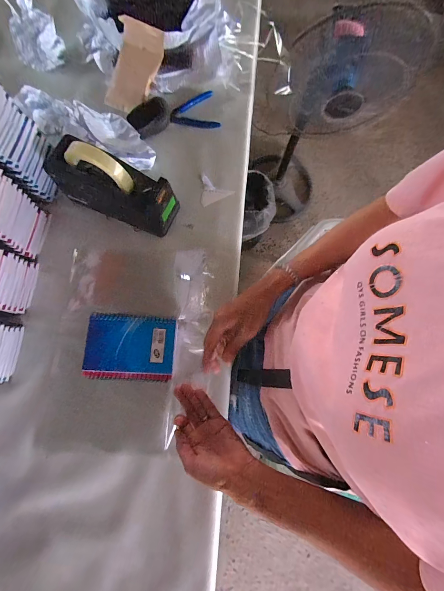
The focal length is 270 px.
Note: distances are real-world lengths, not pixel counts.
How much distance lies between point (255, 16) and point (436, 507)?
2.880 feet

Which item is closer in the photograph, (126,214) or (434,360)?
(434,360)

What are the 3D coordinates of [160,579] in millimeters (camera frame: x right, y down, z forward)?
(-85, 392, 378)

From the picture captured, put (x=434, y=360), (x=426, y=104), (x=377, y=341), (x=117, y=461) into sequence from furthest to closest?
(x=426, y=104), (x=117, y=461), (x=377, y=341), (x=434, y=360)

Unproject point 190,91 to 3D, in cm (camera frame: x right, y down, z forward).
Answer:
(-6.9, -44.3, 59.5)

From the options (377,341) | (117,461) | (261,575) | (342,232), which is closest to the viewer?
(377,341)

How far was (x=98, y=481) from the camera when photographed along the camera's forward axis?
1.360 ft

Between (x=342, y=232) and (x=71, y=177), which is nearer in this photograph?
(x=342, y=232)

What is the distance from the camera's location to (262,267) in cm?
136.6

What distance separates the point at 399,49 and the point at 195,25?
463 mm

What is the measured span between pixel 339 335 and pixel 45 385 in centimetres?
45.9

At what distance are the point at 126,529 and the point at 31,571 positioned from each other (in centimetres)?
13.5

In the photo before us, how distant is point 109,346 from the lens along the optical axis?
0.41 metres

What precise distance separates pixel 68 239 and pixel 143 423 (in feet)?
1.16

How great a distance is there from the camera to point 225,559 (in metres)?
1.01

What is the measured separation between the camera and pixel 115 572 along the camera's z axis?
378 mm

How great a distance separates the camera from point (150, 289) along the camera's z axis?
50.3cm

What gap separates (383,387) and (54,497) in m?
0.47

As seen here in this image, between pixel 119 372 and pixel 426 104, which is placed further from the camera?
pixel 426 104

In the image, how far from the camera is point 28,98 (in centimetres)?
46.1

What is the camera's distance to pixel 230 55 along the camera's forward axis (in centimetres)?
58.8

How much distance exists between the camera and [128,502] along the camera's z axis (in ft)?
1.34

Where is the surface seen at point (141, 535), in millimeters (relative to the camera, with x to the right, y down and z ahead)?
(-115, 342, 391)
